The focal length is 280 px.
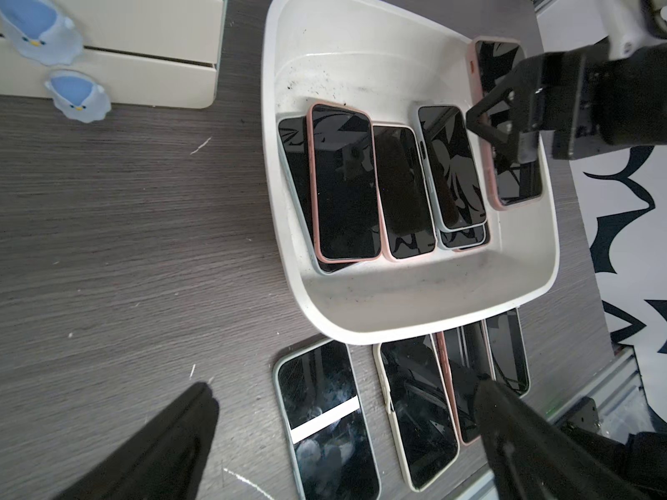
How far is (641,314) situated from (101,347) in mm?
845

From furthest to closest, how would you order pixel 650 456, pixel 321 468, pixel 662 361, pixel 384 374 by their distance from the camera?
pixel 662 361 > pixel 650 456 > pixel 384 374 > pixel 321 468

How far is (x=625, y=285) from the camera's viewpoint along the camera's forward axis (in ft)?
1.816

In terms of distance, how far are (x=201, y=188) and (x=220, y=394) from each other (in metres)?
0.159

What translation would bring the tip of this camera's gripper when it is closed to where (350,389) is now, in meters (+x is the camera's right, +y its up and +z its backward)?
(0.015, -0.077, -0.174)

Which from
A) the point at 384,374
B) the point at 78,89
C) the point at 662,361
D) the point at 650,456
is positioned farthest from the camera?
the point at 662,361

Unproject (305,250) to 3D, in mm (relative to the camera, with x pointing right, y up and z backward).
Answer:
(-27, 0, -271)

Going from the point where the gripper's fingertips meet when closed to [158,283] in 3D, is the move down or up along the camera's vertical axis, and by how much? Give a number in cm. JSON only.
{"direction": "up", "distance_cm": 2.4}

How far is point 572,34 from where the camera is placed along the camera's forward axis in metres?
0.549

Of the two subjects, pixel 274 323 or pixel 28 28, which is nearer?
pixel 28 28

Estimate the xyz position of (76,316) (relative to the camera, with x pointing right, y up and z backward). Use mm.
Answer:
(-175, -42, -195)

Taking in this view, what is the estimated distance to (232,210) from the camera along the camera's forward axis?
248 mm

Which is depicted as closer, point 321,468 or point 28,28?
point 28,28

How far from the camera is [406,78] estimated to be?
0.334 meters

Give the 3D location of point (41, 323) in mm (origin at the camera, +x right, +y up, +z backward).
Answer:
(-190, -44, -187)

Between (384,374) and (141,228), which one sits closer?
(141,228)

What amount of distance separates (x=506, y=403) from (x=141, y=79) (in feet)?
0.882

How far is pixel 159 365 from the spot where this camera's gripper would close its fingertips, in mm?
178

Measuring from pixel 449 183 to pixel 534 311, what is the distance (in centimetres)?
25.3

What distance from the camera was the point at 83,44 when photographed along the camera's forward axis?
0.155 meters

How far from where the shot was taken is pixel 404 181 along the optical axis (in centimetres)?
32.2

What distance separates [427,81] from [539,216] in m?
0.216

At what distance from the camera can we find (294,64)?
0.900ft

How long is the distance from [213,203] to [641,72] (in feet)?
0.993

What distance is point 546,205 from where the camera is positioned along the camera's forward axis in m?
0.343

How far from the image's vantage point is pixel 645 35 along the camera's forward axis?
162 mm

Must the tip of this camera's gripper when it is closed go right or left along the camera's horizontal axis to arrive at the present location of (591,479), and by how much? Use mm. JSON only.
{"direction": "right", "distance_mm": 51}
